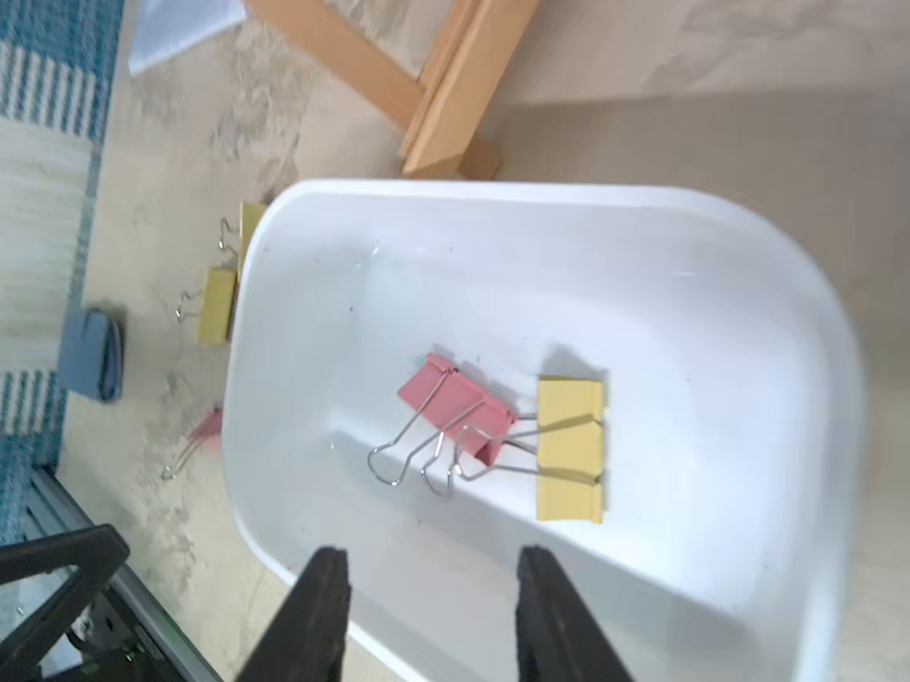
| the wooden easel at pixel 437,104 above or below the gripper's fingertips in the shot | above |
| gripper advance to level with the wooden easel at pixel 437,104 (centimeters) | 15 |
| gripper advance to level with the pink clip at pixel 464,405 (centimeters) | 13 |
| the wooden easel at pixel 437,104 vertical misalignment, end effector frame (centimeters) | 5 up |
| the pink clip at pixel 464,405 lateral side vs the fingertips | right |
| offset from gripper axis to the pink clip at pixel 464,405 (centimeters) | 1 right; 7 down |
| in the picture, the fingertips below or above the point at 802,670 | above |
